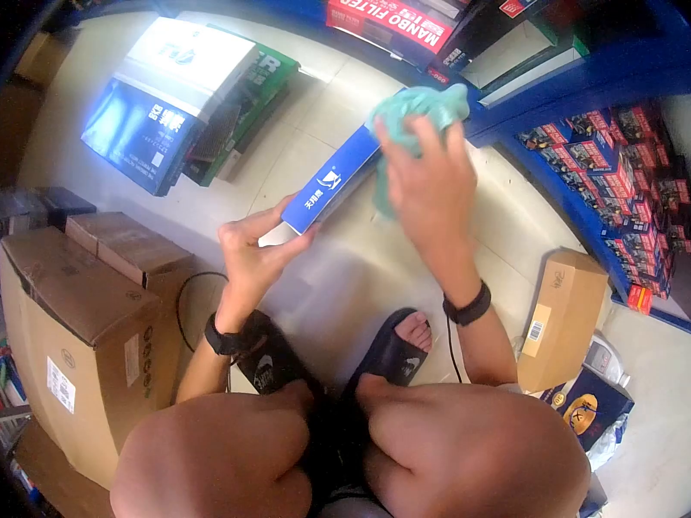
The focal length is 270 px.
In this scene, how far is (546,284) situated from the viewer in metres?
0.512

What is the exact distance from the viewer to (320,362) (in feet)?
1.748

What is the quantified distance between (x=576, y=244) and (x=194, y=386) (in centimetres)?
94.3

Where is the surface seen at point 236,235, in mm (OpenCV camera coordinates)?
(-109, -24, 249)

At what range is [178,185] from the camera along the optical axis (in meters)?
0.468

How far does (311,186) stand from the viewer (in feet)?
0.879

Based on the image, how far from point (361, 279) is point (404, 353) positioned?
6.75 inches

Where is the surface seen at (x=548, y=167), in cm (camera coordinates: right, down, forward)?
(42.3, -20.0, 41.3)

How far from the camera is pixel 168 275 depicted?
1.317 ft

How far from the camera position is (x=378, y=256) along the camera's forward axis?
0.522 metres

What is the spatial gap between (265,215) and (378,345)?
379mm

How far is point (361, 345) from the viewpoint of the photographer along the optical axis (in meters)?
0.541

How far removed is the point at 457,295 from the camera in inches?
11.00

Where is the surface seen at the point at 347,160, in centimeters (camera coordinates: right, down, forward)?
(0.1, -10.4, 26.7)

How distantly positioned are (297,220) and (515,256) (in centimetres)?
53.5

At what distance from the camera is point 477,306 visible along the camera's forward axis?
0.285m

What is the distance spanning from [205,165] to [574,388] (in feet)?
3.663

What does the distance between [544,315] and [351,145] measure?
60.2 cm
